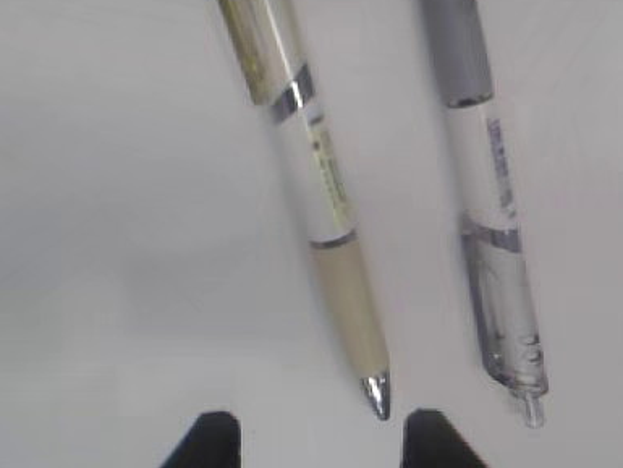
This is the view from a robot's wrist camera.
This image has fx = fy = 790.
The distance between the lens and the spot at x=157, y=70 is eighteen centimetres.
The range from the camera to the spot at x=525, y=268 is twenty centimetres.
The camera is separated from the spot at x=363, y=365 by twenty centimetres.
Measured from the camera, the spot at x=84, y=227 is nineteen centimetres away.
The spot at x=149, y=441 appears at a camera distance of twenty-one centimetres.
Along the camera's viewing axis, the spot at x=447, y=376 is twenty-two centimetres out.
The distance between the camera and the spot at x=251, y=199 comes out to nineteen centimetres.
